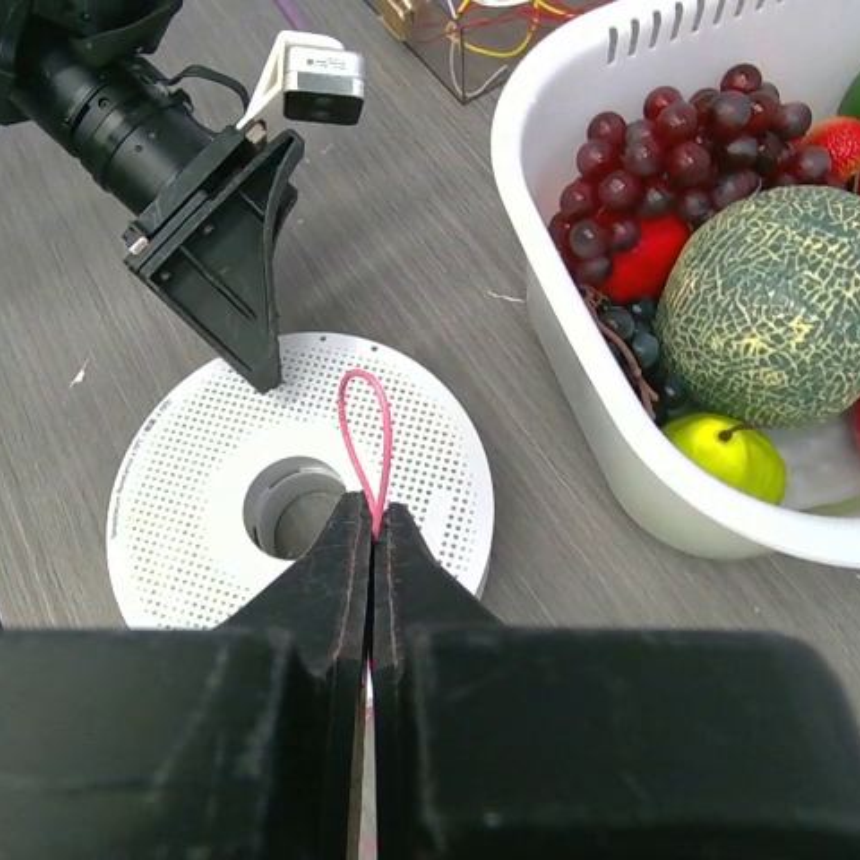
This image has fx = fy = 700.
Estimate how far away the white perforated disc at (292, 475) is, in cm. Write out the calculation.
Physical span: about 19.5 cm
Opposite edges: (111, 498), (482, 452)
Span in the image = sqrt((482 - 111)^2 + (498 - 452)^2) = 374 px
Depth = focal length * physical span / span in the image = 700 * 19.5 / 374 = 36.5 cm
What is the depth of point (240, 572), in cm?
34.5
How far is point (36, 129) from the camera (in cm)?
57.2
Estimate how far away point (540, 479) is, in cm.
41.2
